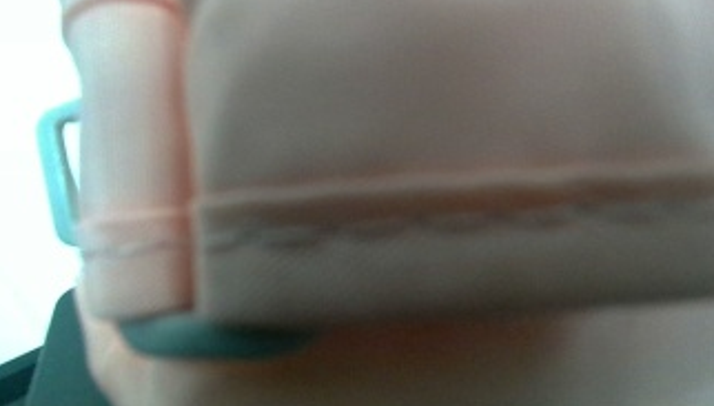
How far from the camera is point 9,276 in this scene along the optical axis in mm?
230

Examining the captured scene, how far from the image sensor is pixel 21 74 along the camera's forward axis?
0.272m

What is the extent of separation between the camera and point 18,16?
287 millimetres

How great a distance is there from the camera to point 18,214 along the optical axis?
0.242 m
